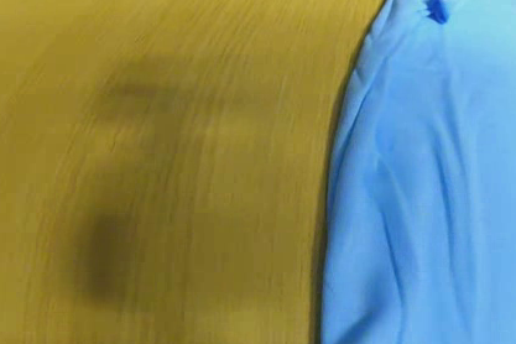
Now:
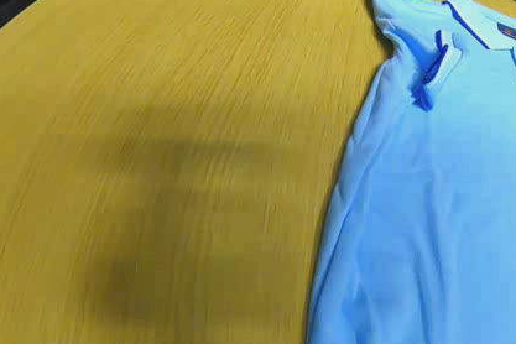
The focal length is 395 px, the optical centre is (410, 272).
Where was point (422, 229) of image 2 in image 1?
[442, 117]
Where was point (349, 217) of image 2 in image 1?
[368, 99]
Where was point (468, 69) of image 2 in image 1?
out of view
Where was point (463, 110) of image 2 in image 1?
[476, 27]
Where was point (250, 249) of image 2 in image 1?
[265, 123]
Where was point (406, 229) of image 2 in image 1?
[426, 115]
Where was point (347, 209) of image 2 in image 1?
[366, 92]
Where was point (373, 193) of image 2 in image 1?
[391, 82]
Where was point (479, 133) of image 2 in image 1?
[493, 47]
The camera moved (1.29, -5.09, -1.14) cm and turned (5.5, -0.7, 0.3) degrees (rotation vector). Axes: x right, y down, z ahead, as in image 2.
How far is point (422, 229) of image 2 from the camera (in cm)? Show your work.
In image 1: (442, 117)
Lens distortion: too large to triangulate
Depth by eye ≈ 22.8 cm
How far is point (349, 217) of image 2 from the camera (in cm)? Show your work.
In image 1: (368, 99)
Lens distortion: too large to triangulate
Depth by eye ≈ 21.0 cm
